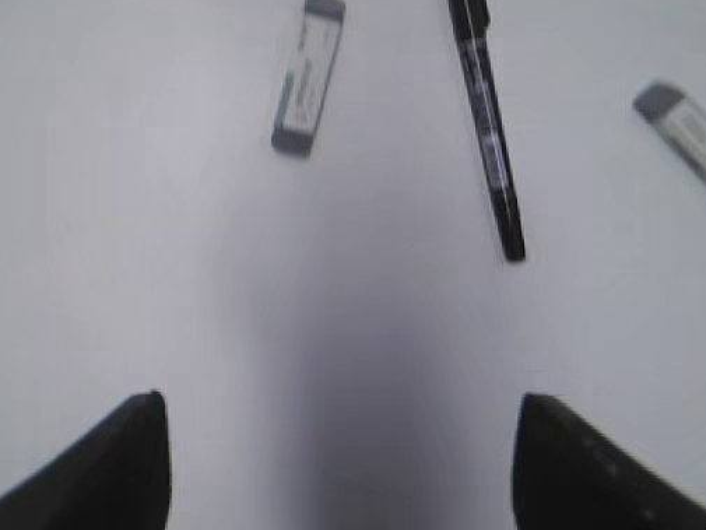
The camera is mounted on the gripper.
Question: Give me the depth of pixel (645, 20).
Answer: around 11.0in

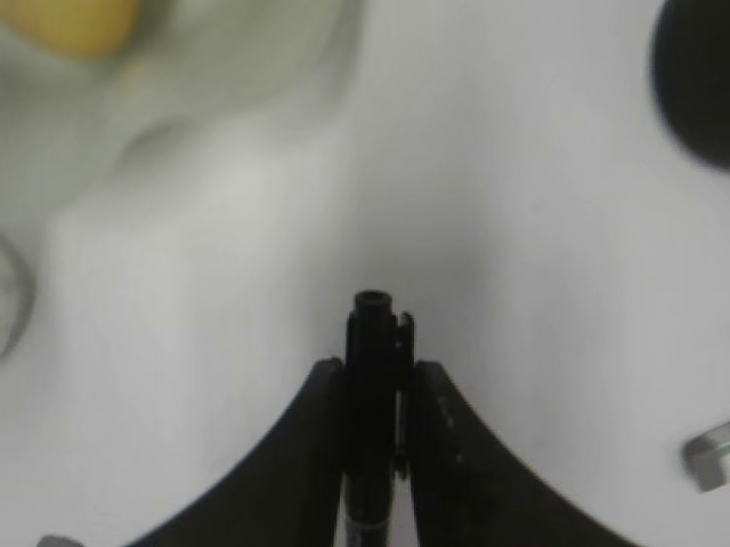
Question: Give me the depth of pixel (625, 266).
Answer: around 8.4in

